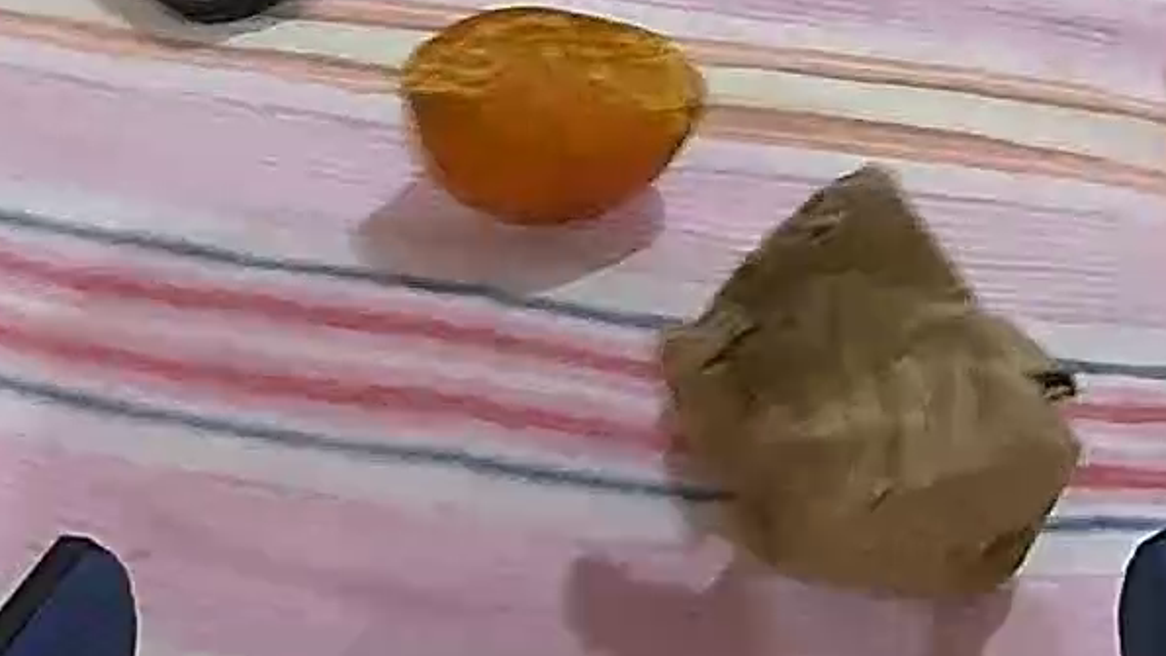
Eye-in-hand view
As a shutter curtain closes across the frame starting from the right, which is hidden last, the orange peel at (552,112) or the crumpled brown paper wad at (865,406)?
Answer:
the orange peel
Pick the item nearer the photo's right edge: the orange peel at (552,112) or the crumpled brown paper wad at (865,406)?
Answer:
the crumpled brown paper wad
